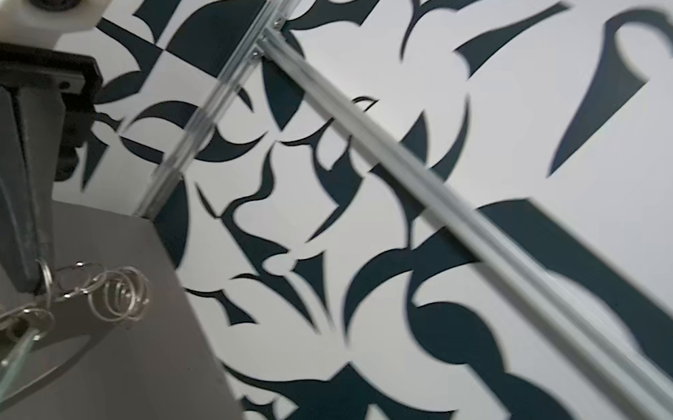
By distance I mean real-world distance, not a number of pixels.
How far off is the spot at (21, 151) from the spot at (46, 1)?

6.0 cm

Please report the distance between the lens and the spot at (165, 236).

87.6 cm

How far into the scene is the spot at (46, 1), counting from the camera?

13.6 cm

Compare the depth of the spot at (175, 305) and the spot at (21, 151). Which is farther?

the spot at (175, 305)

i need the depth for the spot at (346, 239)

68.8 cm

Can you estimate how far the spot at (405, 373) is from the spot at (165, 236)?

51.9 cm

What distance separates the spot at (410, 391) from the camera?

61.1 cm

